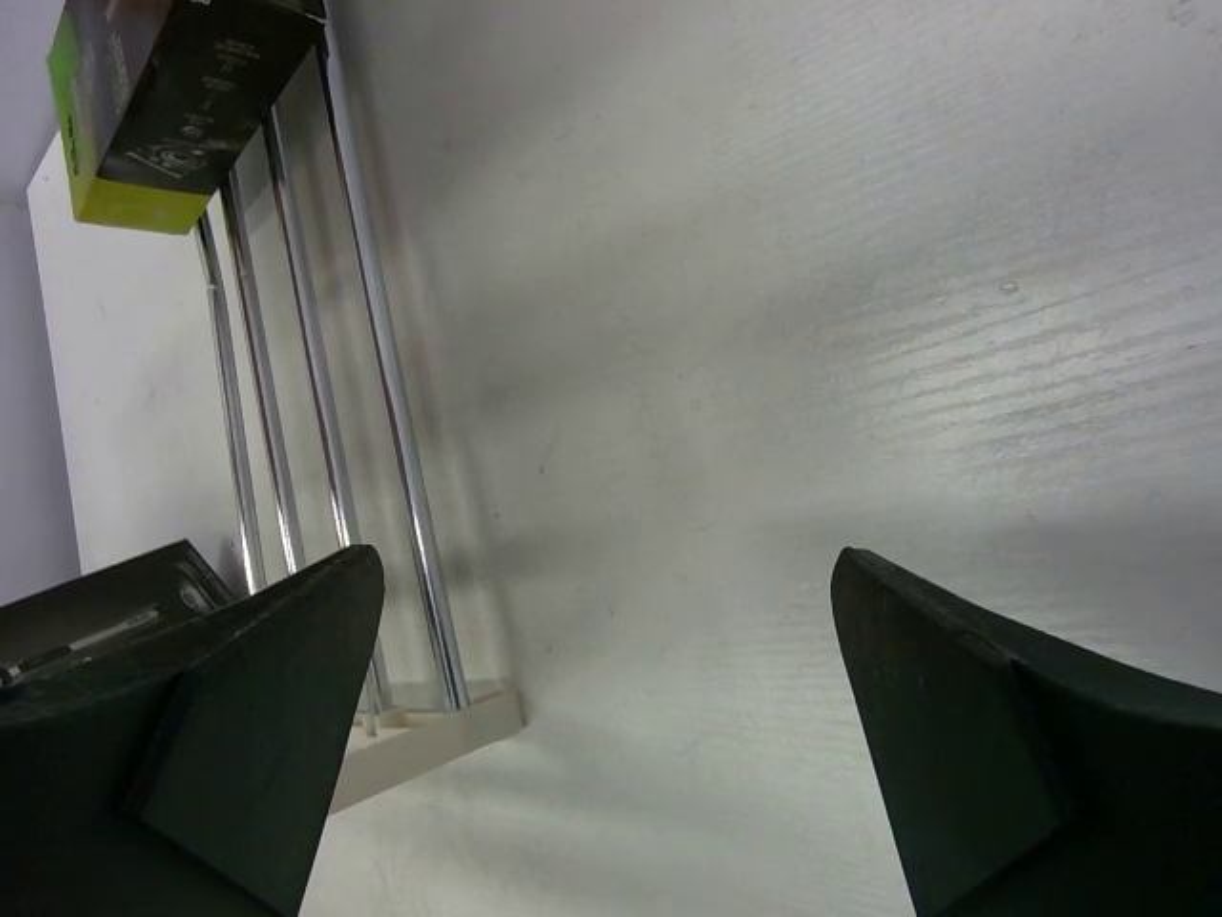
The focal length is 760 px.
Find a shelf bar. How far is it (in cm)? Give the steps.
Pixel: (426, 554)
Opposite edges: (324, 46), (457, 709)
Apparent span = sqrt((457 - 324)**2 + (709 - 46)**2) = 676 px
Real span ~ 27.5 cm
Depth = focal length * real span / apparent span = 760 * 27.5 / 676 = 30.9 cm
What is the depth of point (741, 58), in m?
0.211
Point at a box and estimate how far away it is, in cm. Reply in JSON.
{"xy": [163, 85], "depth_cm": 30.8}
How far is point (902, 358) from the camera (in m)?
0.188
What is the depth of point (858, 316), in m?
0.195
